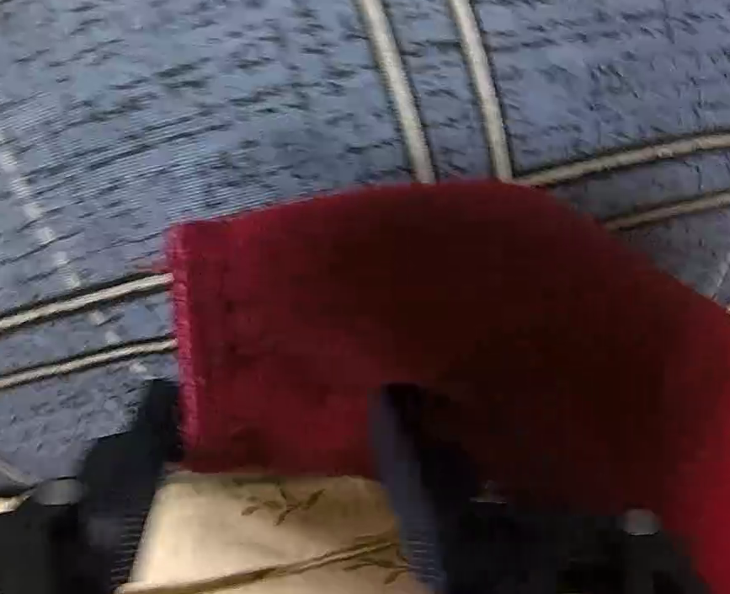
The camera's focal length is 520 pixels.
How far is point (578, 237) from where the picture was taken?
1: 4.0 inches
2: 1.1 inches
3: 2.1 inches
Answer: 1
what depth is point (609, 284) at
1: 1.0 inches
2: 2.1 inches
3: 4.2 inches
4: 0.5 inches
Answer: 3
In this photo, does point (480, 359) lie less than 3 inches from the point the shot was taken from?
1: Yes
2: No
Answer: 2
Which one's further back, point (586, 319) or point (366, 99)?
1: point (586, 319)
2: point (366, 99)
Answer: 1
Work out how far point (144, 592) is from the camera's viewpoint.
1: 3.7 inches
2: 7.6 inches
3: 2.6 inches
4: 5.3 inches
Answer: 4
